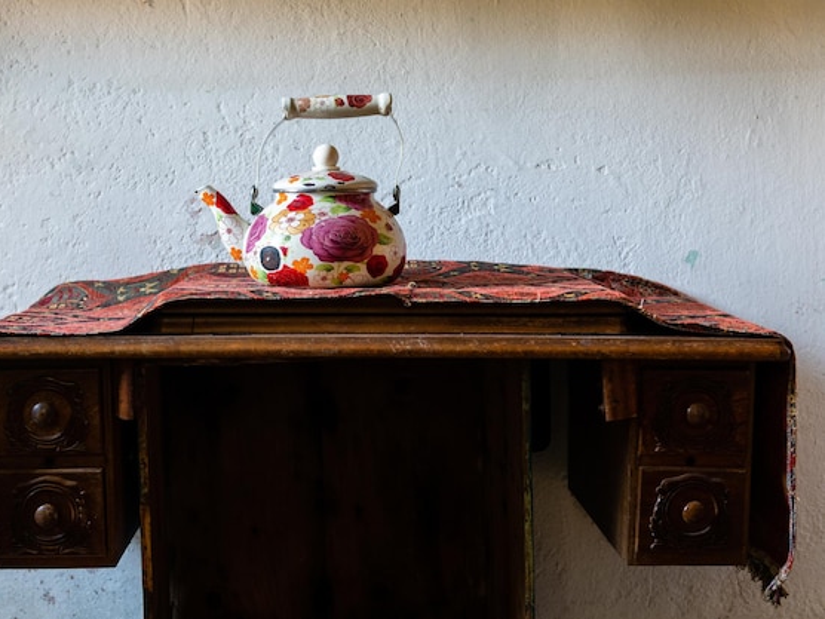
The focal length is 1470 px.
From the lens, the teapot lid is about 1.6m away.
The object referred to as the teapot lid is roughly 0.1m long.
